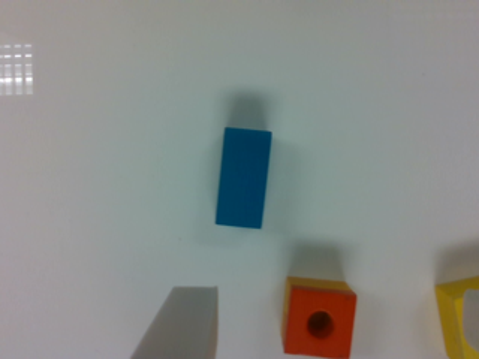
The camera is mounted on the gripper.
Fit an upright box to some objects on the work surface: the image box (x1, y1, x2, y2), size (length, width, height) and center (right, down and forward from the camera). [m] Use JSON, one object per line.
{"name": "yellow block", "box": [281, 277, 352, 340], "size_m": [0.052, 0.027, 0.019], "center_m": [0.042, 0.074, 0.300]}

